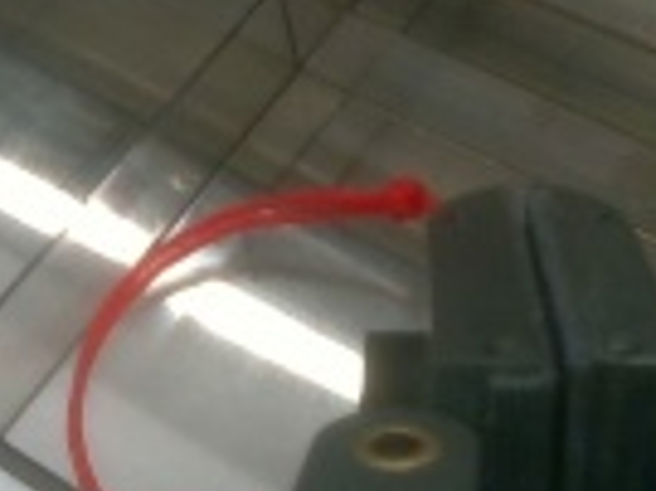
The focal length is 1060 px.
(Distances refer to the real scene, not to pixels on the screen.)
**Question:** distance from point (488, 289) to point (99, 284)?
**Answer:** They're about 10.3 centimeters apart.

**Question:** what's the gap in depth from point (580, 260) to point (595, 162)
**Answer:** The gap is 8.3 centimeters.

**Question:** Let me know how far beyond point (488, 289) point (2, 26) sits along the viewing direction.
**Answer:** About 10.8 centimeters.

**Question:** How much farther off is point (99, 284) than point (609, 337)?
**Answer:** Something like 9.9 centimeters.

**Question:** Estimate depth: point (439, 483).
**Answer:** About 6.8 centimeters from the camera.

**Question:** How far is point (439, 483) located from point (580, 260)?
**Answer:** My estimate is 3.2 centimeters.

